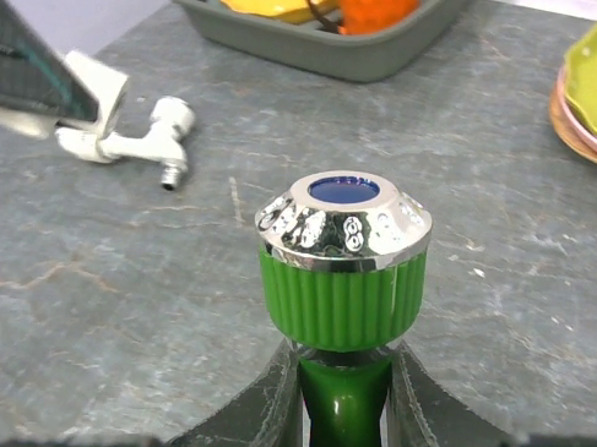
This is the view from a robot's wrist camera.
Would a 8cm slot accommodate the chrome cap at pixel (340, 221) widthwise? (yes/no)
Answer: yes
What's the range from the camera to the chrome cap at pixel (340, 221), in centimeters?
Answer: Approximately 9.3cm.
